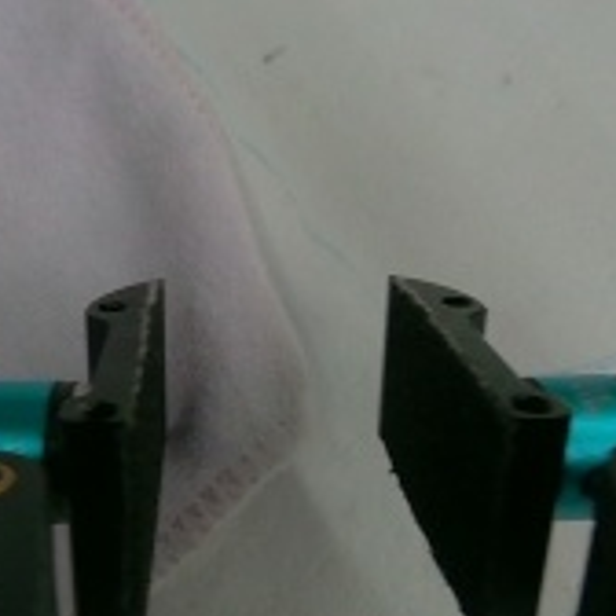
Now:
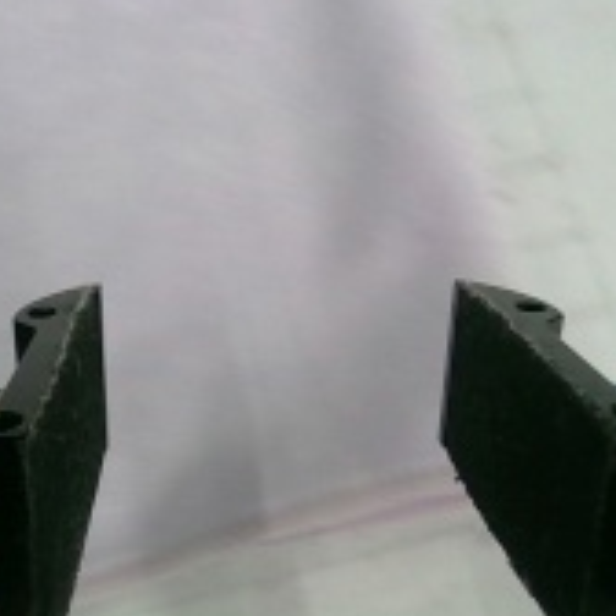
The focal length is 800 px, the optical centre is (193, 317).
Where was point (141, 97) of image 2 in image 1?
out of view
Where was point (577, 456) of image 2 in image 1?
on the gripper
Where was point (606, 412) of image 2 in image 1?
on the gripper
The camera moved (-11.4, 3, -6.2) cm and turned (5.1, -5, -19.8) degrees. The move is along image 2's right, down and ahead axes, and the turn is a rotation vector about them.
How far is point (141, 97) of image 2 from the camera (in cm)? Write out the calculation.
Match in image 1: out of view, so can't triangulate
Depth by eye ≈ 19.0 cm
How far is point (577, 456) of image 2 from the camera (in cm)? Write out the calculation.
Match in image 1: it moves with the camera, so can't triangulate
Depth by eye ≈ 7.5 cm
